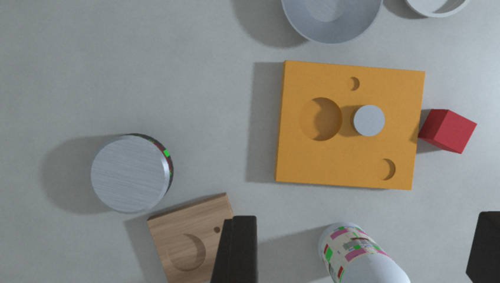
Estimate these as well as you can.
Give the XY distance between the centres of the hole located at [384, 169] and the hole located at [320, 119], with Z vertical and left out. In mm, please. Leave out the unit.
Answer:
92
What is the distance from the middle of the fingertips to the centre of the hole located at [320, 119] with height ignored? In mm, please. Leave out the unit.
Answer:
58
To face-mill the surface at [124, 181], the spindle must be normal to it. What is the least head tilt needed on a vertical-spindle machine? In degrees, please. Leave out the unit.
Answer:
0
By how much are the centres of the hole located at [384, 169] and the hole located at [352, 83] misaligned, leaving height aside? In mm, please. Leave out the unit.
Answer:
102
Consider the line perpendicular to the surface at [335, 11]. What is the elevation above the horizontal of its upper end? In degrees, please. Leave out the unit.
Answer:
90
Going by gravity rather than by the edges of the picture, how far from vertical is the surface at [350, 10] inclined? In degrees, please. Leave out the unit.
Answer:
46
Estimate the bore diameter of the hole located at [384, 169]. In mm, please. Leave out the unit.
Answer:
25
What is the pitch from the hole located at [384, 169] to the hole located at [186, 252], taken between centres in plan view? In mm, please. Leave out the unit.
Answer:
241
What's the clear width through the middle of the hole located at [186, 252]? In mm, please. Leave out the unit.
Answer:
44
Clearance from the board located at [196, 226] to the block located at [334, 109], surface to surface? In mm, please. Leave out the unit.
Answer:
57
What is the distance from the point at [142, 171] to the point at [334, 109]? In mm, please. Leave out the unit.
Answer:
219
